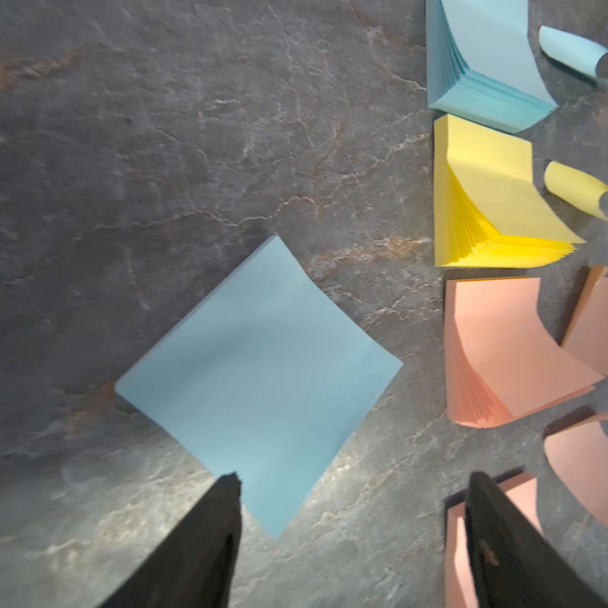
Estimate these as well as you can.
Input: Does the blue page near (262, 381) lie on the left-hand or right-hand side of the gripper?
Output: left
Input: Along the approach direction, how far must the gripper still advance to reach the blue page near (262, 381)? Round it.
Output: approximately 4 cm
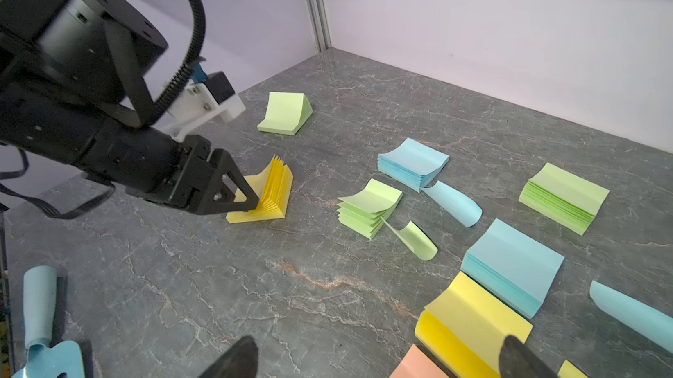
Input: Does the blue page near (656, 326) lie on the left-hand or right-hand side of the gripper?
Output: right
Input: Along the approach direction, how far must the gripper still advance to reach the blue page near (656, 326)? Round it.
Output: approximately 11 cm
